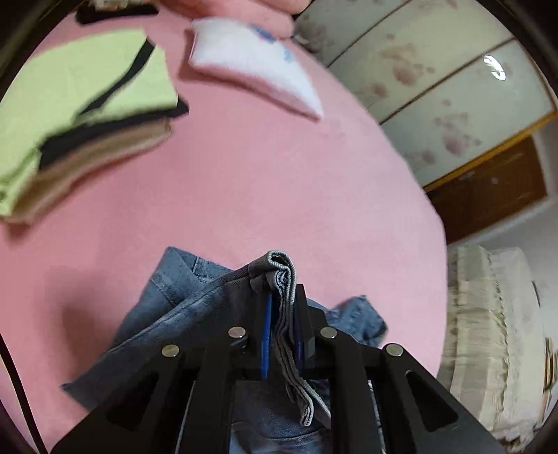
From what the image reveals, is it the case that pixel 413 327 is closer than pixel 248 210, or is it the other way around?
pixel 248 210

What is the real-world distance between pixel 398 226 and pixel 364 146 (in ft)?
1.072

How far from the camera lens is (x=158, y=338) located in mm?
163

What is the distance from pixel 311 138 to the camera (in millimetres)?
498

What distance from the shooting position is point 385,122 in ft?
4.678

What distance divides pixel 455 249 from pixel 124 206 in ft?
6.451

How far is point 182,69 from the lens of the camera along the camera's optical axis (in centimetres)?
33.7

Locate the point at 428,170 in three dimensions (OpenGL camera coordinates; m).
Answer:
(1.299, 0.577, -1.462)

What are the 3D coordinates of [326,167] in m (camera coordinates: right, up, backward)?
(0.113, 0.166, -0.479)

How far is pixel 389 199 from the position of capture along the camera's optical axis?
2.073 ft

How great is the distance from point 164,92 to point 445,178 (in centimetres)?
201.8

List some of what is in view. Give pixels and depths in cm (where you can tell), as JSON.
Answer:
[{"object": "flowered sliding wardrobe", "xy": [435, 87]}, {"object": "cream curtain", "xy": [488, 331]}, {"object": "white pillow", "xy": [250, 66], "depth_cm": 37.7}, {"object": "pink bed", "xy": [261, 181], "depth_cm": 34.3}]

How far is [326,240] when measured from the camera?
0.377 meters

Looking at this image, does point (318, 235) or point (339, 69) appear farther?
point (339, 69)

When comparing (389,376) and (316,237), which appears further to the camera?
(316,237)

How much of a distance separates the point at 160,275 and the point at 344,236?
1.082 ft

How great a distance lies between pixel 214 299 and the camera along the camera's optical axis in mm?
177

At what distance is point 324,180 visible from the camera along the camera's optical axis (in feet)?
1.473
